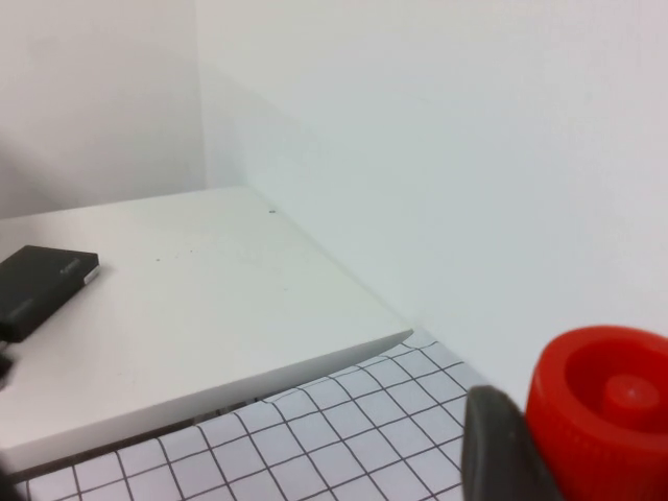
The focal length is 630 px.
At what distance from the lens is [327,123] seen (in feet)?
2.87

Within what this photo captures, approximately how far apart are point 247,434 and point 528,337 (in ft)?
0.95

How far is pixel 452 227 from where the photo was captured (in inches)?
26.94

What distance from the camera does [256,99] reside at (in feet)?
3.48

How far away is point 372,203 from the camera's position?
0.82 m

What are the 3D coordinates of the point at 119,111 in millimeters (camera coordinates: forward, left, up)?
(1202, 392, 280)

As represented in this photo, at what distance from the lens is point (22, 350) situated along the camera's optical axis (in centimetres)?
74.8

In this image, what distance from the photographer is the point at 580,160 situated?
51.9 centimetres

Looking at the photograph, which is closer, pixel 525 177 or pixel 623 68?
pixel 623 68

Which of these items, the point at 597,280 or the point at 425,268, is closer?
the point at 597,280

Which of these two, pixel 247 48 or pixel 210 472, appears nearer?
pixel 210 472

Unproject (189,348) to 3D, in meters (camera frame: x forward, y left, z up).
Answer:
(0.751, 0.163, -0.106)

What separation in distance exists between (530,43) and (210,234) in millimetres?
626

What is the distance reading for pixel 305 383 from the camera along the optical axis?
73.7cm

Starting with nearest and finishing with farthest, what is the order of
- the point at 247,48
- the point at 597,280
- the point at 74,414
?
the point at 597,280 → the point at 74,414 → the point at 247,48

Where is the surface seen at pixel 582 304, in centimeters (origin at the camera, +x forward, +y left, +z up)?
(55.1, -22.2, -3.9)

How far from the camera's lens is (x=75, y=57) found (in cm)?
112.5

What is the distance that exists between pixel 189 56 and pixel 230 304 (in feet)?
1.99

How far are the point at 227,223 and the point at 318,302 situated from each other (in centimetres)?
29.7

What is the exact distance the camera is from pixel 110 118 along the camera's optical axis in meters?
1.20

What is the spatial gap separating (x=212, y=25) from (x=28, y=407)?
2.502ft

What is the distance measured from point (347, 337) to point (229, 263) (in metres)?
0.26

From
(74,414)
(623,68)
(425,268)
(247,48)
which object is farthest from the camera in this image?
(247,48)
